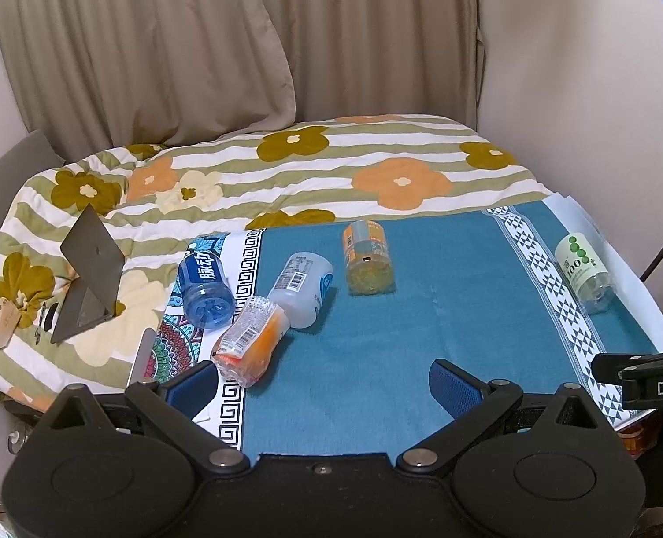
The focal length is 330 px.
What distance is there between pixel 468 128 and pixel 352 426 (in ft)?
4.490

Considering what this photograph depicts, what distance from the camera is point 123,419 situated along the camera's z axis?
7.9 cm

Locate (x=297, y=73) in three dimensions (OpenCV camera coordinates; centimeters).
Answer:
(-14.7, -87.9, 127.8)

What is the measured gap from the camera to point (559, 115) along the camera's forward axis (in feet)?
2.786

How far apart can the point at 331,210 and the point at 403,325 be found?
0.547 m

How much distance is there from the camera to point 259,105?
1.291 metres

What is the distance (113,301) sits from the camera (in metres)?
0.668

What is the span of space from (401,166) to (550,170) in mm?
594

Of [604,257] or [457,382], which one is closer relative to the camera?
[457,382]

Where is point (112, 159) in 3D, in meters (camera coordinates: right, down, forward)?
(-0.998, -0.520, 1.206)

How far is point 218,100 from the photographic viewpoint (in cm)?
126.3

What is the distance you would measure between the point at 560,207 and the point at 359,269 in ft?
1.451

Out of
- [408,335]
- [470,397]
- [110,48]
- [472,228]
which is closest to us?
[470,397]

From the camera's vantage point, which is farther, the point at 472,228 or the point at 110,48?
the point at 110,48

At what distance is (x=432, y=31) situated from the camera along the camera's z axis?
3.804ft

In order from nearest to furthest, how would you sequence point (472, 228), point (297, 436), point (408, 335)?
point (297, 436) < point (408, 335) < point (472, 228)

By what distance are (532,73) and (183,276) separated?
1.311 meters

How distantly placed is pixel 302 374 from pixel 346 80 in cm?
139.9

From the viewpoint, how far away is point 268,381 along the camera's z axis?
34.2cm

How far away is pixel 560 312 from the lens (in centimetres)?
36.8

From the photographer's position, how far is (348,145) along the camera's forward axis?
110.1 centimetres

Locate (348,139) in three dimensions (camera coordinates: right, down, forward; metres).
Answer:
(0.064, -0.473, 1.131)
